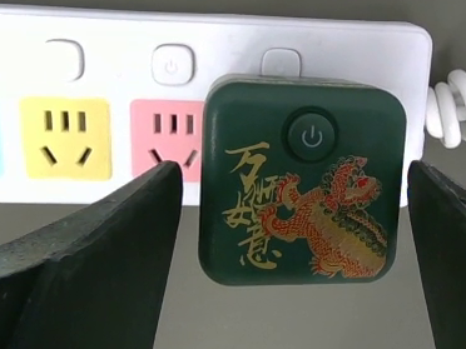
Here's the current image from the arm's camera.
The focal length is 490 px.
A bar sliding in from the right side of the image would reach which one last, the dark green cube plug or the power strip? the power strip
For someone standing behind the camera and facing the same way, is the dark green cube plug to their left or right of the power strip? right
